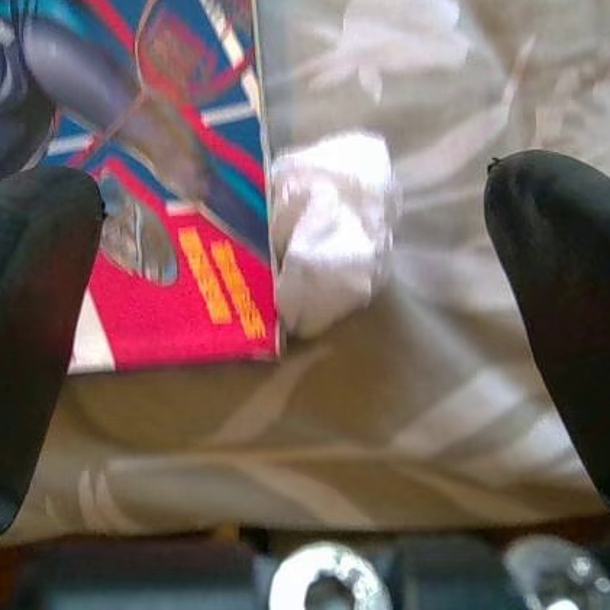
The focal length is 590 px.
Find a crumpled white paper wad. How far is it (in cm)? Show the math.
Position in the image: (326, 228)
Endpoints: (333, 136), (333, 325)
Size in pixels = 325 − 136 = 189 px
Actual size ≈ 5.2 cm
Distance from the camera = focal length × actual size ÷ size in pixels = 590 × 5.2 ÷ 189 = 16.2 cm
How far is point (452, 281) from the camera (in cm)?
15.9
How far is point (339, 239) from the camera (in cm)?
15.7
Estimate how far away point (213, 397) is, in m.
0.173
